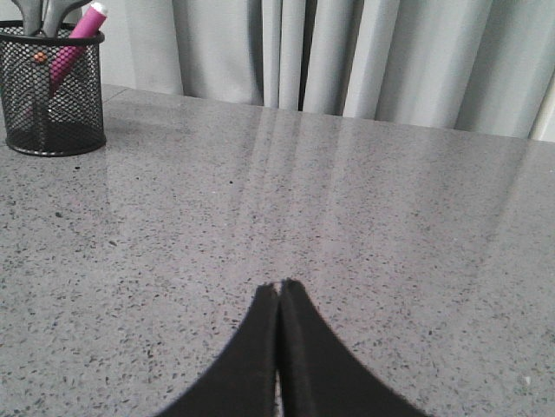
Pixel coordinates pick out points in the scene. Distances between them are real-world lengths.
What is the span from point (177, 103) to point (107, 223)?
0.982ft

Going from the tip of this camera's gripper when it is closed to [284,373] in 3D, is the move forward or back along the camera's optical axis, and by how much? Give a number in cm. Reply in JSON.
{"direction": "back", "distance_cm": 2.6}

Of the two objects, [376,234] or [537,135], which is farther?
[537,135]

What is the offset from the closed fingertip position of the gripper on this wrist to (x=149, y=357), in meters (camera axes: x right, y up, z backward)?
(-0.059, -0.039, -0.074)

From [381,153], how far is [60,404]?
15.21 inches

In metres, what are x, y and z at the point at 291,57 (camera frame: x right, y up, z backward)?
(0.015, 0.194, -0.585)

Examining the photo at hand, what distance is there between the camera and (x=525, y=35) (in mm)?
557

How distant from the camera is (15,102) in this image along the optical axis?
350 mm

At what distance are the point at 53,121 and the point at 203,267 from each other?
20.8cm

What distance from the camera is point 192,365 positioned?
19.0cm

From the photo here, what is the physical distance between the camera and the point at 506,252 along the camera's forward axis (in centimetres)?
30.8

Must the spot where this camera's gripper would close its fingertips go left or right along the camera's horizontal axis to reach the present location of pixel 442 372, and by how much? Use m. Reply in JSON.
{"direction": "right", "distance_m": 0.076}

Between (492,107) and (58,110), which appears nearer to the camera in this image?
(58,110)

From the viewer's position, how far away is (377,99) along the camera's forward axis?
0.616 meters

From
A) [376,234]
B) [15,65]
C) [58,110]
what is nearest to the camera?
[376,234]

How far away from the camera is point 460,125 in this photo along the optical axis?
0.624m

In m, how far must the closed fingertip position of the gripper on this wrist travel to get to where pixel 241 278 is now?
0.133

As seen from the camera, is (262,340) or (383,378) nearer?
(262,340)

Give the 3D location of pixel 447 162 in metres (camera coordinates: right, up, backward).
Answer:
(0.182, 0.040, -0.466)

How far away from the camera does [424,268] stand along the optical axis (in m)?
0.278

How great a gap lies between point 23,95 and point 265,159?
0.210m

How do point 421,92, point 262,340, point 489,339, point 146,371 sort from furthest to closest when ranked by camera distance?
point 421,92 > point 489,339 > point 146,371 > point 262,340

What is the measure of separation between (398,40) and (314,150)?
0.797ft

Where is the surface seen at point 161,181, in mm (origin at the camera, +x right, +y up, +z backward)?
(-97, 15, -347)

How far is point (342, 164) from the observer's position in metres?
0.428

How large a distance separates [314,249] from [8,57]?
0.276m

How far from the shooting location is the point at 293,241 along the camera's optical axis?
28.9 centimetres
